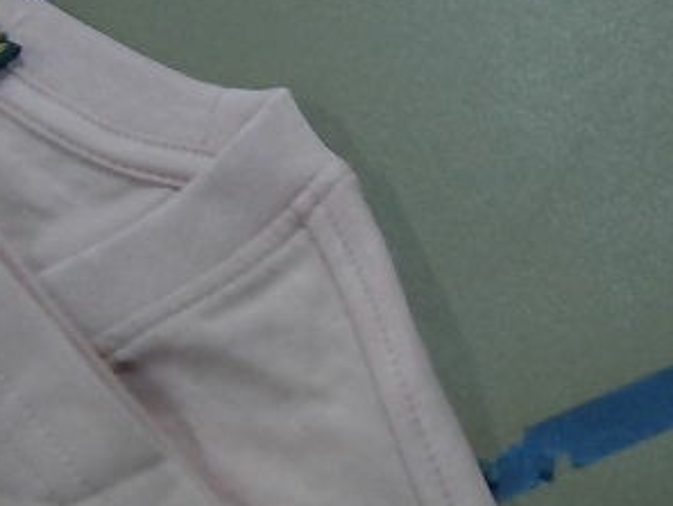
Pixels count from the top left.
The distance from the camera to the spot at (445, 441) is 17 centimeters.
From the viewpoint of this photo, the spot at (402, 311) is 19 centimeters away.
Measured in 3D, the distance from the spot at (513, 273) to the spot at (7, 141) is 10 centimeters.
